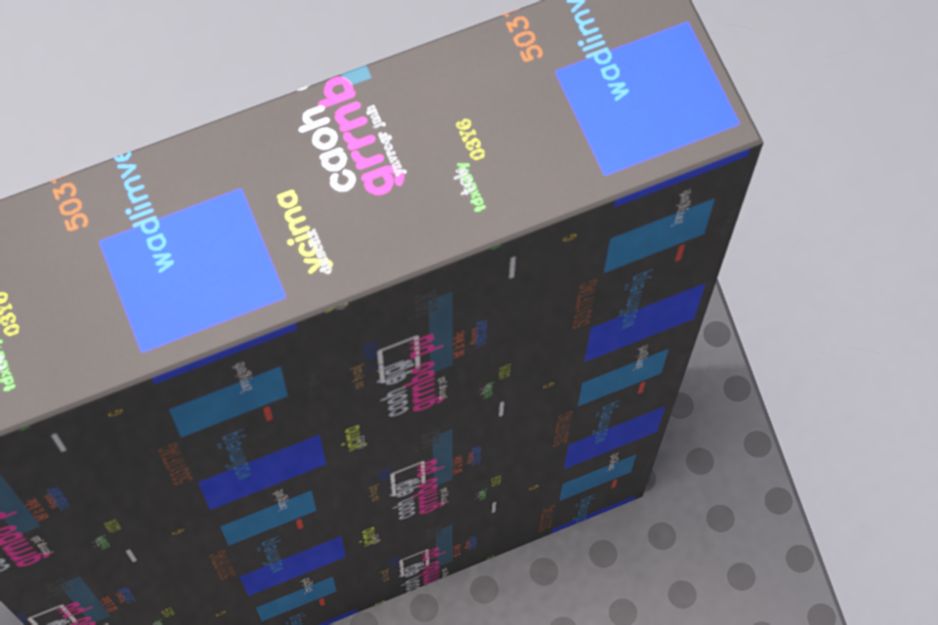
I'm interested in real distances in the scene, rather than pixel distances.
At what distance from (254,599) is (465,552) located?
8.6 centimetres

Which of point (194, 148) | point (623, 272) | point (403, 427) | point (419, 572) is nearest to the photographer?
point (194, 148)

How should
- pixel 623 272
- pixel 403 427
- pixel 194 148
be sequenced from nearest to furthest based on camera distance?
1. pixel 194 148
2. pixel 623 272
3. pixel 403 427

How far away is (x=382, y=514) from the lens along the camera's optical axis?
58.8 centimetres

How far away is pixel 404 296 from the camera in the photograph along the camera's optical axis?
1.413 feet

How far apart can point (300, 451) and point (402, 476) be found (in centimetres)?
6.3

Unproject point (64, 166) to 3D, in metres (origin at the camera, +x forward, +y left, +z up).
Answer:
(1.533, 0.303, 0.109)

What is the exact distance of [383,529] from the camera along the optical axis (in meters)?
0.60

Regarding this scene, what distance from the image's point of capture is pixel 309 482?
0.53 m

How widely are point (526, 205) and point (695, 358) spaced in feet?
1.02

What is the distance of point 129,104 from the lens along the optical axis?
61.08 inches

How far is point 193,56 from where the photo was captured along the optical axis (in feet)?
5.14

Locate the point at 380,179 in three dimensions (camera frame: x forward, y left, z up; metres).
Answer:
(0.429, 0.019, 0.028)

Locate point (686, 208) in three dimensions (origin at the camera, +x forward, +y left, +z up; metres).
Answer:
(0.452, -0.048, 0.023)

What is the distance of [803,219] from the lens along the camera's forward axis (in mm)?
1524

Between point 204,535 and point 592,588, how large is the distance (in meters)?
0.20

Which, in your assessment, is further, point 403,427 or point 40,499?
point 403,427

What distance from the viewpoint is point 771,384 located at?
1.48 m

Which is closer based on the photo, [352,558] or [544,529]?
[352,558]

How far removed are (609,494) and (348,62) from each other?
926mm

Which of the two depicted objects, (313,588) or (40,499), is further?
(313,588)

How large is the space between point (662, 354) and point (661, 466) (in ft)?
0.55

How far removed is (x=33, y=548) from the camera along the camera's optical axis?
486mm
